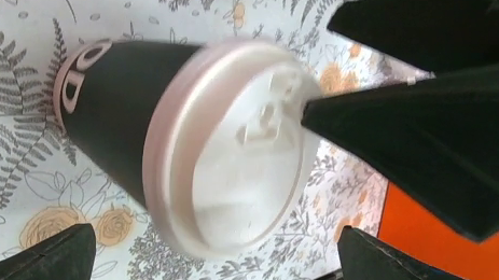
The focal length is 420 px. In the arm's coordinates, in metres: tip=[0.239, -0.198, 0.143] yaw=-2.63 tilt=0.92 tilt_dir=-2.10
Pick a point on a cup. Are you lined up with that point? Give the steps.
Cup: pixel (192, 127)
Going straight down, the gripper lands at: (203, 229)
Offset right in the image ≈ 0.000 m
Offset up in the image ≈ 0.038 m
Image right, in the arm's axes = (cos(yaw), sin(yaw)) = (cos(-2.63), sin(-2.63)) = (-0.872, -0.490)
Image up, in the arm's axes = (-sin(yaw), cos(yaw)) = (0.490, -0.872)
Move = offset right × image right + offset up × image up = 0.000 × (-0.872, -0.490) + 0.038 × (0.490, -0.872) = (0.019, -0.033) m
Target = tip + move = (0.239, -0.198) + (0.019, -0.033) = (0.258, -0.231) m
Length of the move = √(0.019² + (-0.033)²) = 0.038 m
Lined up (within 0.02 m)? 0.038 ≥ 0.02, so no
